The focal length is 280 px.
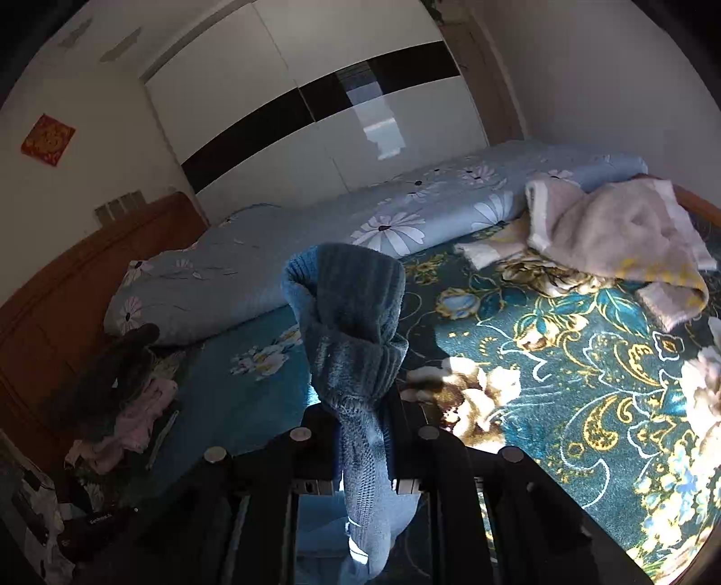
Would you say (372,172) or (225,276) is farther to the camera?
(372,172)

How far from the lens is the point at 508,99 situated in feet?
6.479

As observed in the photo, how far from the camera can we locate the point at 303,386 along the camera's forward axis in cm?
40.6

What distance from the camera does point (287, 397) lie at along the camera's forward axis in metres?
0.400

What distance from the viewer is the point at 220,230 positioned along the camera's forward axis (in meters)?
1.288

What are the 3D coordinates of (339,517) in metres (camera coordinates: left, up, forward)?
(0.019, -0.203, 0.214)

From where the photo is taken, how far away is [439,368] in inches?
12.70

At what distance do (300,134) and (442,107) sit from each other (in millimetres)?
934

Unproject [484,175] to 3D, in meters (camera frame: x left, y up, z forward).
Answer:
(-0.383, 0.411, 0.711)

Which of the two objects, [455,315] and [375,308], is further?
[455,315]

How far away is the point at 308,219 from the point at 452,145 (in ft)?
3.603

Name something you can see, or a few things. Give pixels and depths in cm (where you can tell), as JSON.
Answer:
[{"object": "blue sweater", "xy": [347, 324], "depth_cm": 10.1}, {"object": "pale fleece garment", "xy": [622, 239]}, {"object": "rolled flowered quilt", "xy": [315, 234]}, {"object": "wooden headboard", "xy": [68, 288]}]

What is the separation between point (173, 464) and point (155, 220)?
1411mm

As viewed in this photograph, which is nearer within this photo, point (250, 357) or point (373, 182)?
point (250, 357)

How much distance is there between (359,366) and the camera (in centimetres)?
9.4

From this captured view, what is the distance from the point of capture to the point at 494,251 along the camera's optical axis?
438 mm

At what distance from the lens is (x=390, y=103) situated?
1377 millimetres

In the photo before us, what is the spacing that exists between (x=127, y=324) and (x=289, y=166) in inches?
54.82
